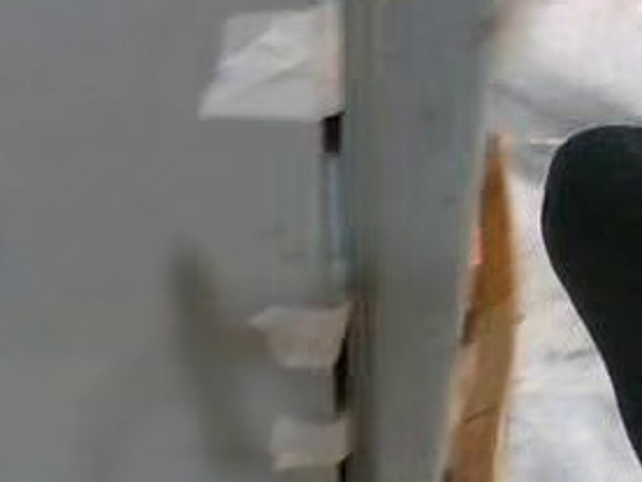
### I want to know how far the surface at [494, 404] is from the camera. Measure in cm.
90.6

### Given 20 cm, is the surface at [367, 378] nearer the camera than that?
no

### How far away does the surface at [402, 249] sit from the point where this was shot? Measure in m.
0.294

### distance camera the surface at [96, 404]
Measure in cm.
37.4

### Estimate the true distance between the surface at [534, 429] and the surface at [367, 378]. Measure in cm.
57.8

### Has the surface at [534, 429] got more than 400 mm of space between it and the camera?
yes

